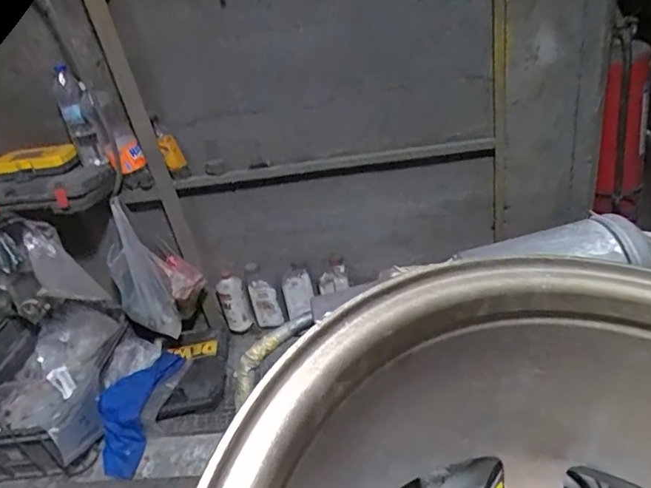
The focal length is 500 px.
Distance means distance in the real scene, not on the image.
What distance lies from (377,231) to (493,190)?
13.63 inches

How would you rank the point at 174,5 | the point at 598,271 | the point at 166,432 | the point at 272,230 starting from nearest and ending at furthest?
the point at 598,271 → the point at 174,5 → the point at 166,432 → the point at 272,230

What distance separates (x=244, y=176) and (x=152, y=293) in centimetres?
40.5

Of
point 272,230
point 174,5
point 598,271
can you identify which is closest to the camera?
point 598,271

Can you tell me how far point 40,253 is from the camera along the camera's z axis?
1.287 metres

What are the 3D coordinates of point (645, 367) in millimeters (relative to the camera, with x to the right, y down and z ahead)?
(218, 84, 333)

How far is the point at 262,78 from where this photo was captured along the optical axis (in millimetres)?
1286

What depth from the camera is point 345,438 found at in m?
0.261

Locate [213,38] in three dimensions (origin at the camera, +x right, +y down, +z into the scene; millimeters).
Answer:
(-268, -496, 1221)

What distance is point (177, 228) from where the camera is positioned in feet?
4.691

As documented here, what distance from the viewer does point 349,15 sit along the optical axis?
110.1 centimetres

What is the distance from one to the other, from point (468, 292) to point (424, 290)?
0.030 meters

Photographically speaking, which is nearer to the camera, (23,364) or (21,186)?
(21,186)

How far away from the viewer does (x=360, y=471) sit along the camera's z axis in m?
0.295

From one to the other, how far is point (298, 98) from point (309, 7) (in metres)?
0.229

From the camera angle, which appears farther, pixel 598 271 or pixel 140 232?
pixel 140 232

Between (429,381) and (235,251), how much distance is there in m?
1.200

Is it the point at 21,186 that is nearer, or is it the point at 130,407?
the point at 21,186

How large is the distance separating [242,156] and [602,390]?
113.5cm

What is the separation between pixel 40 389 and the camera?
135.6 centimetres

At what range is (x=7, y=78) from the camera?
4.110ft

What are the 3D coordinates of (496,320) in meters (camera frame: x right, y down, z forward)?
(0.107, 0.048, 0.311)

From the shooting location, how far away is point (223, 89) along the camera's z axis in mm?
1291
